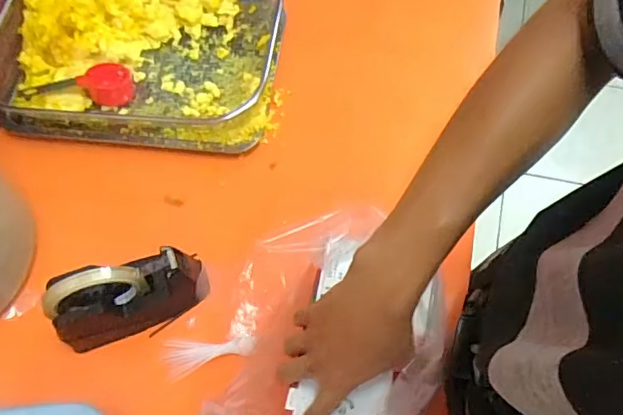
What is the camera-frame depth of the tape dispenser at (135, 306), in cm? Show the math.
Edges: (50, 322), (205, 269)
Physical span across the view ≈ 17.5 cm
Span in pixels = √((205 − 50)² + (322 − 269)²) = 164 px
Focal length ≈ 490 px
Distance = focal length × physical span / span in pixels = 490 × 17.5 / 164 = 52.3 cm
